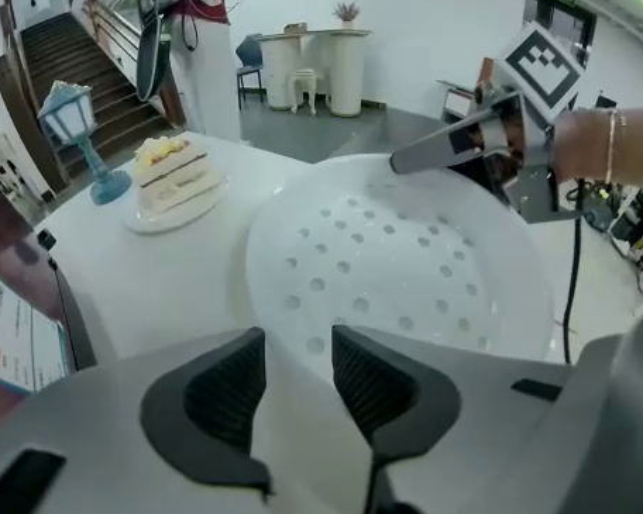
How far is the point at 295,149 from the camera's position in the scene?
1342 millimetres

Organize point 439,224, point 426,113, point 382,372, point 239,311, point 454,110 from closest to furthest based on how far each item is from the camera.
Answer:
point 382,372
point 239,311
point 439,224
point 454,110
point 426,113

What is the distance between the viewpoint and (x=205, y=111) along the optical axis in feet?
2.94

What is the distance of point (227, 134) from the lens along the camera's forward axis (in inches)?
42.73

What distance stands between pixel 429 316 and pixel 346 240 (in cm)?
9.4

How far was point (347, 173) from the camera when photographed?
0.21 m

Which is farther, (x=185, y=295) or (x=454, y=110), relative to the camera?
(x=454, y=110)

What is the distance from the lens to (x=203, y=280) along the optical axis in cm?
16.7

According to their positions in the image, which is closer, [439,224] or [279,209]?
[279,209]

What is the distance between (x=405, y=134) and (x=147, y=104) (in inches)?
107.63

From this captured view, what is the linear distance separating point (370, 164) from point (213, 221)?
0.18m

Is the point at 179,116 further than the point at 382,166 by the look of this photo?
Yes

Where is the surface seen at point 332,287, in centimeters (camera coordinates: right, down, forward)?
(0.8, 2.4, 16.7)

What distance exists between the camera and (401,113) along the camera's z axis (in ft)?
5.97

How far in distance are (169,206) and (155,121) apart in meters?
2.43

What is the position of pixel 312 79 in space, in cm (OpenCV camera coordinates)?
(-4.5, -160.0, 152.8)

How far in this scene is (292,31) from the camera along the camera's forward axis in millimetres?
1357

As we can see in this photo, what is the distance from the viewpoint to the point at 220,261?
0.18 m

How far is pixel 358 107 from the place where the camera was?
5.573 ft

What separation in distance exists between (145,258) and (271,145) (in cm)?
146.6

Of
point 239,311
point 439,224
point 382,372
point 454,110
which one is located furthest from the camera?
point 454,110

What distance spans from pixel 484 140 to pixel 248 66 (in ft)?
8.96

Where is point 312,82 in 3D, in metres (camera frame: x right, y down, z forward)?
(-0.047, -1.590, 1.554)
